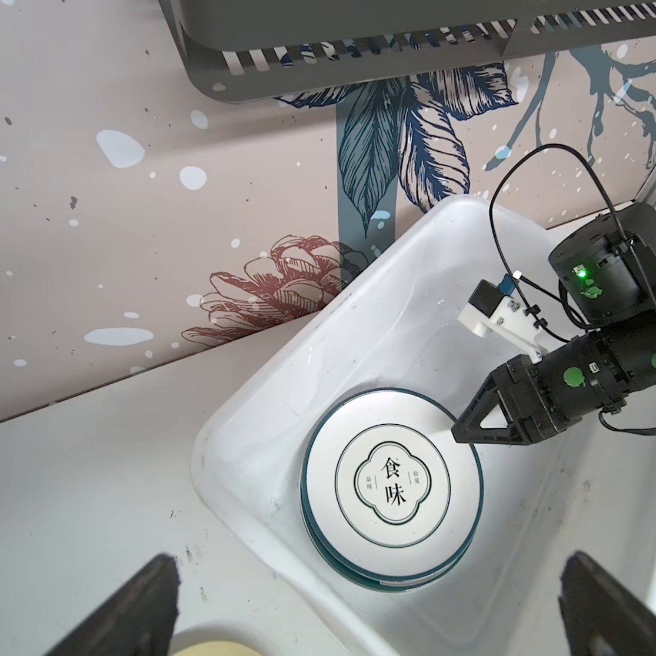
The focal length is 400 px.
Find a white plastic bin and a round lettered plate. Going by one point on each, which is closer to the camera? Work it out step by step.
White plastic bin: at (466, 640), depth ≈ 34.6 cm
Round lettered plate: at (392, 486), depth ≈ 40.3 cm
Comparison: 34.6 < 40.3
Answer: white plastic bin
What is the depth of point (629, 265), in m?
0.270
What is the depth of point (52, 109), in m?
0.296
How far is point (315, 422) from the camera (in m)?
0.428
